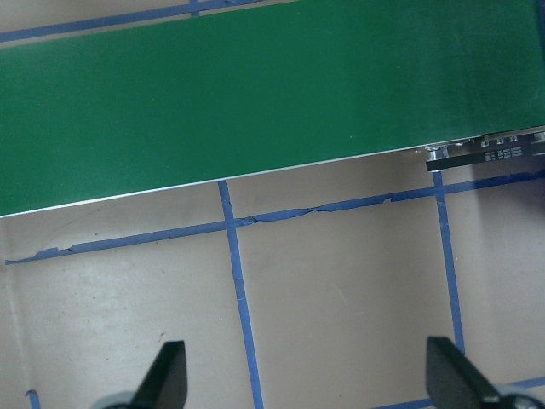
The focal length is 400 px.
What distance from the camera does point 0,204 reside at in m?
0.358

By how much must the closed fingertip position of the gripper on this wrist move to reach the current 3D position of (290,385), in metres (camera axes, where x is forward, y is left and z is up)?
(0.293, -0.007, -0.149)

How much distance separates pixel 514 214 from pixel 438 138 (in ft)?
0.542

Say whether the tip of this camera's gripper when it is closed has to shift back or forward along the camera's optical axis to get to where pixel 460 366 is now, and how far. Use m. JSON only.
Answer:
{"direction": "back", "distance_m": 0.039}

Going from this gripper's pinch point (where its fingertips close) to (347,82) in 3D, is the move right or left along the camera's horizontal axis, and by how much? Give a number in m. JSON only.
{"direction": "right", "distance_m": 0.057}

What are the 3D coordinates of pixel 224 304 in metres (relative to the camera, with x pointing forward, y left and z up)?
(0.446, 0.056, -0.113)

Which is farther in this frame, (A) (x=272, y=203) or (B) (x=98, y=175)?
(A) (x=272, y=203)

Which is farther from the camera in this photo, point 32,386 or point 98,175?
point 32,386

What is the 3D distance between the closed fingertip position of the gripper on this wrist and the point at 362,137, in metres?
0.249

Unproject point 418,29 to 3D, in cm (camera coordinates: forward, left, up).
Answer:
(37.0, -13.5, 16.4)

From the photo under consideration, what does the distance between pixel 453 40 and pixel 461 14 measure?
0.086ft

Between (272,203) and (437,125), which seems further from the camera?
(272,203)

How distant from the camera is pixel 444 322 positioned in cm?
45.6

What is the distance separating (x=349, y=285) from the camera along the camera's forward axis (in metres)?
0.450

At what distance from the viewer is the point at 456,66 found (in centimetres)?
37.1

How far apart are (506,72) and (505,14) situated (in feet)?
0.184

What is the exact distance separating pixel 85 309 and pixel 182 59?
0.291 m

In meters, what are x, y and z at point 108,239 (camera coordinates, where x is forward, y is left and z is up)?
(0.438, 0.183, -0.039)

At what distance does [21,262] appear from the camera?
43.6 cm

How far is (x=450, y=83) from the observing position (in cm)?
37.1

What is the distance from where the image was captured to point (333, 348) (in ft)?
1.486

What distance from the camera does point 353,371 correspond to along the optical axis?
455mm

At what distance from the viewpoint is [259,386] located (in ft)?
1.484

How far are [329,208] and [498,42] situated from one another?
0.229 metres

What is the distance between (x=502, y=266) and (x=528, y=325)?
7.7 centimetres
